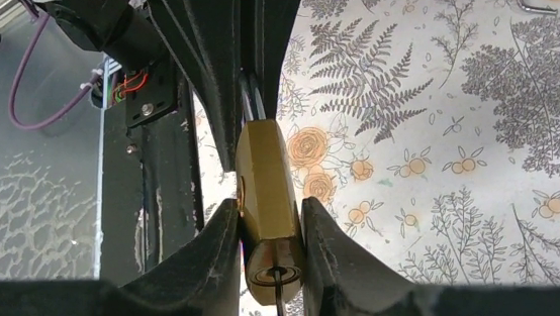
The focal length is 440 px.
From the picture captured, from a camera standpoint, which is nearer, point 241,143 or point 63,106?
point 241,143

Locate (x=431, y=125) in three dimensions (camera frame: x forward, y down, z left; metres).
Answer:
(0.345, -0.026, -0.119)

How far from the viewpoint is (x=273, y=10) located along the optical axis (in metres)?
0.140

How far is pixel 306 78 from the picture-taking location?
1.382 ft

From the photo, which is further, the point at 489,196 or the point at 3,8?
the point at 3,8

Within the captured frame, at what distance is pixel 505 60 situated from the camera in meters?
0.338

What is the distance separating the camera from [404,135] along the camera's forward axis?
13.85 inches

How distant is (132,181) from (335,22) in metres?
0.269

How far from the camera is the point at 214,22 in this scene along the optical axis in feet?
0.446

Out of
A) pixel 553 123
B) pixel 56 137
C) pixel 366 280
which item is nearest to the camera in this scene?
pixel 366 280

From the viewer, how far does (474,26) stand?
36.2 cm

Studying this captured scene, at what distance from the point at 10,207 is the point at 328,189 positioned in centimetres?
43.3

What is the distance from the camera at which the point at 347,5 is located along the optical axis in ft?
1.426

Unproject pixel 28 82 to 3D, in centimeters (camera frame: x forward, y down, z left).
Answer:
(66.9, -11.8, 39.0)

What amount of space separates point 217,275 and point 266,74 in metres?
0.084

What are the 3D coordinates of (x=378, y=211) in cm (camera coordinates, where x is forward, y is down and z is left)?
(33.7, 4.1, -7.6)

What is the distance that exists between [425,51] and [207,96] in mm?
261

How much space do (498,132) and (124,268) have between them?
0.352 meters

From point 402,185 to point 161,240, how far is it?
23.5cm

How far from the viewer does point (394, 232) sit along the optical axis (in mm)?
325

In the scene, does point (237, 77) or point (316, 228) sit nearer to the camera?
point (316, 228)

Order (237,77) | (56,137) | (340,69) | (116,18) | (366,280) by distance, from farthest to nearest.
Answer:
(56,137)
(116,18)
(340,69)
(237,77)
(366,280)

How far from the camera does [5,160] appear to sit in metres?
0.608
